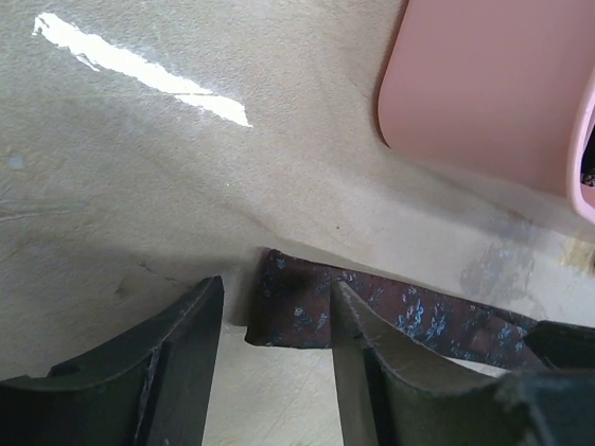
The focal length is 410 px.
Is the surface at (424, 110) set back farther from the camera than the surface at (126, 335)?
yes

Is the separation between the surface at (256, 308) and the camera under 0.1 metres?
no

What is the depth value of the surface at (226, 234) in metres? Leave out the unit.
0.148

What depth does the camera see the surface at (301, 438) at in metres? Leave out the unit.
0.211

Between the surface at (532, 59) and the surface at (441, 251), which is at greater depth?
surface at (441, 251)

